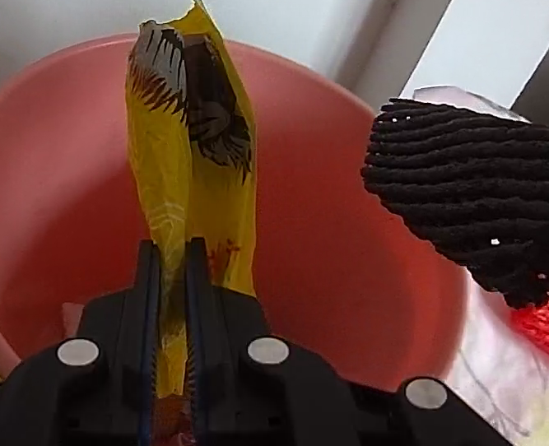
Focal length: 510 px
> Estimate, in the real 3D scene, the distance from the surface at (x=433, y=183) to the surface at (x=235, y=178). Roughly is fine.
Roughly 0.05 m
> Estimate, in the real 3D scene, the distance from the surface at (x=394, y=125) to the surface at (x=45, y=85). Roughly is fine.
Roughly 0.16 m
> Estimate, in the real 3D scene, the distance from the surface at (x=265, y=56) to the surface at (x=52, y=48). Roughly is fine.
Roughly 0.49 m
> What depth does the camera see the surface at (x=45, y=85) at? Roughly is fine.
Roughly 0.21 m
